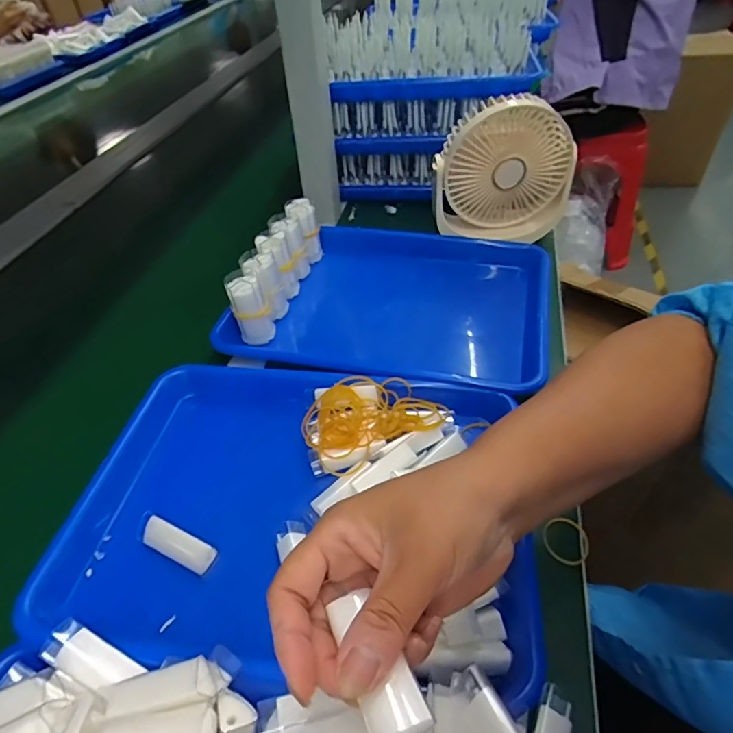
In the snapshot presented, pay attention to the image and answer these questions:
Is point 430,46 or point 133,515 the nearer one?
point 133,515

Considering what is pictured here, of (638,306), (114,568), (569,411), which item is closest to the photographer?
(569,411)

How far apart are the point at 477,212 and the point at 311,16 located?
0.927 ft

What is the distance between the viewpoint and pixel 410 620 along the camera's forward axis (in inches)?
7.34

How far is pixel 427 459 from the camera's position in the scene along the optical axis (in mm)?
395

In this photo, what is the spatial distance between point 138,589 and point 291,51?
541 millimetres

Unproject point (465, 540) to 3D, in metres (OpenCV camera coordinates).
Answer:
(0.040, 0.071, 0.201)

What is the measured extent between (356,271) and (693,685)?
530 millimetres

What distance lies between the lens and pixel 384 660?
178mm

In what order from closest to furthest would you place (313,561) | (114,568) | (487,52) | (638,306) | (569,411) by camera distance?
(313,561), (569,411), (114,568), (487,52), (638,306)

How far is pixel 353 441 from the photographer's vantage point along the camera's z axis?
1.326 ft

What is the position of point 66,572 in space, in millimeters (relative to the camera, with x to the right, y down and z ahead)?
(-210, 144, 346)

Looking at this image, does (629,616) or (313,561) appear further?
(629,616)

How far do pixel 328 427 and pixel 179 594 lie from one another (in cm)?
16.2

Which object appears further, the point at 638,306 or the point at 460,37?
the point at 638,306

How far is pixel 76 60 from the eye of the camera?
1.33m

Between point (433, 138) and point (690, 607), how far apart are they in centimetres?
57.4

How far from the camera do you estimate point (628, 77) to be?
1311 mm

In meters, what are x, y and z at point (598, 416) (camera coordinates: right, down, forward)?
(0.127, 0.028, 0.271)

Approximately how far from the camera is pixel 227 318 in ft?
1.67

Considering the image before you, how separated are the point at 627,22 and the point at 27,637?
1.56 metres

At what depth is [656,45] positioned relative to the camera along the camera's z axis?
1.24 m

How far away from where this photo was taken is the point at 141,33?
1.56m
